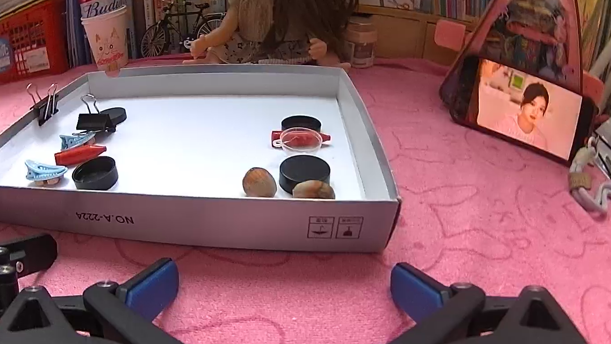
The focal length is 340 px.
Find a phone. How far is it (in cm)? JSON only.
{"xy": [508, 103], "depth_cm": 29.1}
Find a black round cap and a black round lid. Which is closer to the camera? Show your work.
Black round cap: at (303, 121), depth ≈ 28.7 cm
Black round lid: at (297, 168), depth ≈ 21.9 cm
Comparison: 21.9 < 28.7
Closer to the camera: black round lid
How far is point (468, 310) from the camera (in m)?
0.073
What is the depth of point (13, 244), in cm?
12.2
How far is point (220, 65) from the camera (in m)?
0.341
